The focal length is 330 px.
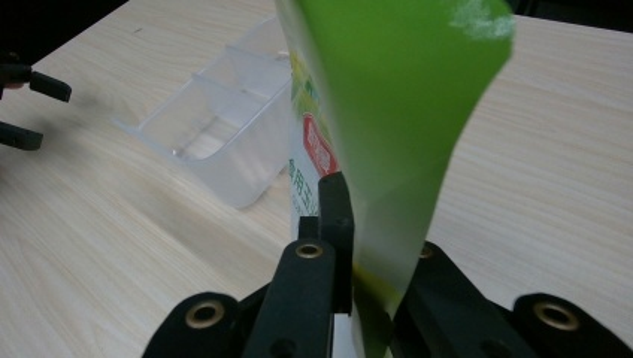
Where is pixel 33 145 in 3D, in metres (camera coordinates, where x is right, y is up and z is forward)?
(-0.294, 0.035, 0.336)

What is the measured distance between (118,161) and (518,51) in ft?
1.543

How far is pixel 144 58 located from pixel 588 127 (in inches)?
21.85

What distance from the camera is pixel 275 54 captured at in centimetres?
42.0

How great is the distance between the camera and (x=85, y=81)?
0.474m

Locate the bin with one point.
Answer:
[217, 142]

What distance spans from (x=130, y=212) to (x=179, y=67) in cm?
22.8

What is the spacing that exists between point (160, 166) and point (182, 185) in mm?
44

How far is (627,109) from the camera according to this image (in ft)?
0.976

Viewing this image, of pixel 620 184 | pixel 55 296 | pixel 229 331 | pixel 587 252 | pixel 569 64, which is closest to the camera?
pixel 229 331

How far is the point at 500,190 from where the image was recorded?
0.275 m

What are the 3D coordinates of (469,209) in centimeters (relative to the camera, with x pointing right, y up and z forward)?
(12.8, -2.6, 27.0)

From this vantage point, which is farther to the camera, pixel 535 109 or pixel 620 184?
pixel 535 109

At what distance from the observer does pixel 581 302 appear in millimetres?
222

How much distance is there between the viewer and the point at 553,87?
326 mm

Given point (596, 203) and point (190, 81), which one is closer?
point (596, 203)

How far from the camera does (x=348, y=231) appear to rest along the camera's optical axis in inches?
3.17

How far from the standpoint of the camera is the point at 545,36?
1.208 feet
